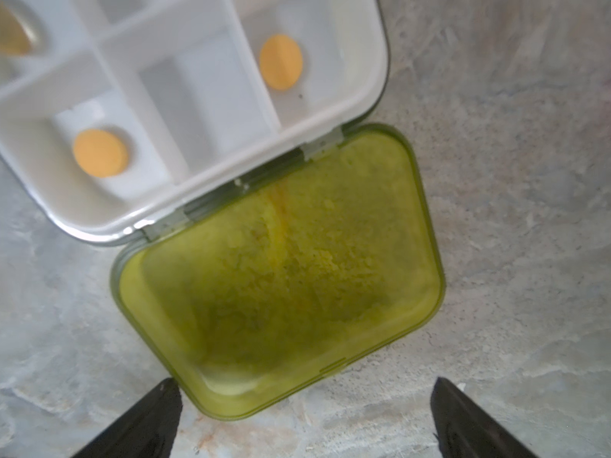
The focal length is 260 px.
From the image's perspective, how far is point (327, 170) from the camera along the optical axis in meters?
0.087

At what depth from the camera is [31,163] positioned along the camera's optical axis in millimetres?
65

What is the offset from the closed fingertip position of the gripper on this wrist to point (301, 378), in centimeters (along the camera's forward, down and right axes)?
(1.5, 0.4, -0.1)

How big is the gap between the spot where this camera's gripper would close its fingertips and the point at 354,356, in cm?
2.8

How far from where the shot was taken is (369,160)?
89 mm

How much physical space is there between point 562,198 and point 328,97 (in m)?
0.105

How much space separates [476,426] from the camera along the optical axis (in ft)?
0.228

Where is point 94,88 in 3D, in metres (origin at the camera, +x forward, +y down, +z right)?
(0.070, -0.035, -0.057)

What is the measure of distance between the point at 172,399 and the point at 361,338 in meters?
0.073

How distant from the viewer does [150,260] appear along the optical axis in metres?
0.084

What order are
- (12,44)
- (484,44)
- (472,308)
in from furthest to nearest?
(472,308) > (484,44) > (12,44)

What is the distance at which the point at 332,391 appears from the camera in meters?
0.112

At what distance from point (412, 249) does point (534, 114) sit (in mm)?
62

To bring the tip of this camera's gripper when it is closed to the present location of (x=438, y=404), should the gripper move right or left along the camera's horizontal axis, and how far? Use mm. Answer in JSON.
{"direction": "right", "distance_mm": 48}

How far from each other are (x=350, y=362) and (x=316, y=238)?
5.6cm

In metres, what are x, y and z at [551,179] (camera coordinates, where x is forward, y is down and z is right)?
(0.105, -0.018, 0.097)

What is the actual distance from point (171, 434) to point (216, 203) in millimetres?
73

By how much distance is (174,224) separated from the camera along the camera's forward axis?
0.270 ft

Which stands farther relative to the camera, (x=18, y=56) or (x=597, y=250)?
(x=597, y=250)

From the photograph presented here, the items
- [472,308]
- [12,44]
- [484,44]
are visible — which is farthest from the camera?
[472,308]

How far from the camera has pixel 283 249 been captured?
9.1cm

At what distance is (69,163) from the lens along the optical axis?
0.239 feet

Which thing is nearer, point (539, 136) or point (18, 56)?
point (18, 56)

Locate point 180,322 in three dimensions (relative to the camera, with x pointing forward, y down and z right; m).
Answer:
(0.092, 0.032, -0.046)

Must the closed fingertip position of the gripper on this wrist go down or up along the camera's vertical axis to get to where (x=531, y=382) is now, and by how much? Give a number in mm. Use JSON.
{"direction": "down", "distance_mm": 20}

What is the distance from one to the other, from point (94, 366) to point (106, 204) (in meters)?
0.058

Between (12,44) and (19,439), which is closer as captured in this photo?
(12,44)
